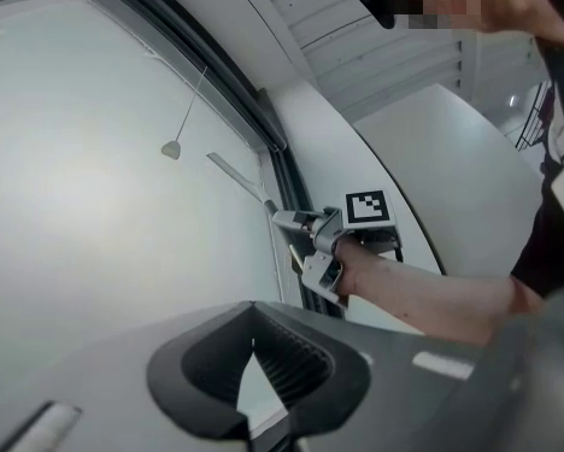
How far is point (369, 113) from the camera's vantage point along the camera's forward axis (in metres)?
1.674

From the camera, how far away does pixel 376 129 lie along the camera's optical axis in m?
0.559

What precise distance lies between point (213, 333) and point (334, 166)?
23.83 inches

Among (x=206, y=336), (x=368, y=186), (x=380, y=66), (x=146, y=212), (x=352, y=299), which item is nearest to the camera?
(x=206, y=336)

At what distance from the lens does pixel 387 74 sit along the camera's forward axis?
1.305 metres

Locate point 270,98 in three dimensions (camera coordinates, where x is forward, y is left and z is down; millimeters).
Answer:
(977, 51, -787)

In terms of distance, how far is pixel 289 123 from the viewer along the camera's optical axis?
784 mm

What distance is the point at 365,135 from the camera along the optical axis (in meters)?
0.573

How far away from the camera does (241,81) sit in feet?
2.982

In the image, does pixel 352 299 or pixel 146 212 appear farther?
pixel 352 299

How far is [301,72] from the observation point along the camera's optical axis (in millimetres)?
1049

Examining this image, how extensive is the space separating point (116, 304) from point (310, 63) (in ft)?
5.791

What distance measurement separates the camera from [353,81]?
53.14 inches

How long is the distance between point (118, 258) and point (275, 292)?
0.322 meters

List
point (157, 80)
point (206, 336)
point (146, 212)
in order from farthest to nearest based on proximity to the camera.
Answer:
point (157, 80) > point (146, 212) > point (206, 336)

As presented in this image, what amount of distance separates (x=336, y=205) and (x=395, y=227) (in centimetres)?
33.8

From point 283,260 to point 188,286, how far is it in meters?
0.271

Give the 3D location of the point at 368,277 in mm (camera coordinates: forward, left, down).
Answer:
(211, -105, 62)

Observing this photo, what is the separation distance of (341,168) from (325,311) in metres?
0.428

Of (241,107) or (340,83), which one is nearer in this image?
(241,107)

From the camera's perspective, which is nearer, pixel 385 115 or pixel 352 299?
pixel 352 299

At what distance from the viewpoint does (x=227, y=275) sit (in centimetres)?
28.0

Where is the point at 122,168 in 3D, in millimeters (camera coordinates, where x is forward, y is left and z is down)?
(166, 193, -71)
